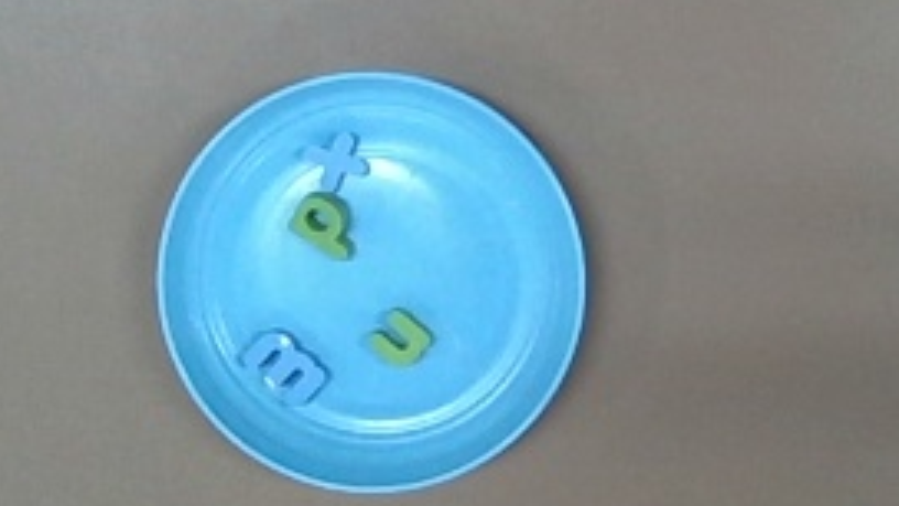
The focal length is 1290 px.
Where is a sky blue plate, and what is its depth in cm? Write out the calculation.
Pixel: (371, 279)
Edges: (160, 282), (583, 282)
Size in the image = 583 - 160 = 423 px
Physical size: about 19.8 cm
Distance = focal length * physical size / size in the image = 1290 * 19.8 / 423 = 60.4 cm
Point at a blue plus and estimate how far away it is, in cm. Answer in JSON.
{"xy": [342, 163], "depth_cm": 60.8}
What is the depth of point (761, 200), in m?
0.63
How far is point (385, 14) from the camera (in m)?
0.61
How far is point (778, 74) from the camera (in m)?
0.62
